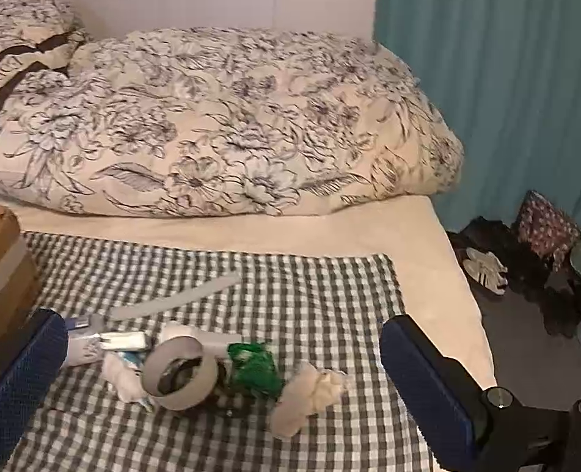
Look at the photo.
Operator: dist pixel [399, 153] to pixel [80, 235]? (in millimeters) Digits only.
Robot: 616
Operator: Estimate how far from the lens pixel [38, 107] is. (in millimeters) Digits only.
Robot: 576
Operator: Which one is less deep in the scene, pixel [399, 153] or pixel [116, 149]?
Robot: pixel [116, 149]
Operator: I'm trying to figure out how much farther back pixel [326, 44] is than pixel [65, 416]. Any idea? (in millimeters) Digits only.
Robot: 473
Operator: Is pixel [388, 25] further away from the camera than pixel [80, 235]?
Robot: Yes.
